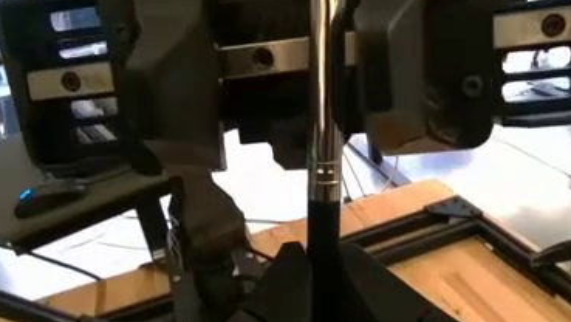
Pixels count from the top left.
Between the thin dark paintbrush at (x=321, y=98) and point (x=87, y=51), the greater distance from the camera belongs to point (x=87, y=51).
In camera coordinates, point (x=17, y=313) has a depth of 0.551 m.
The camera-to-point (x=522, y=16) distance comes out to 0.142 m.
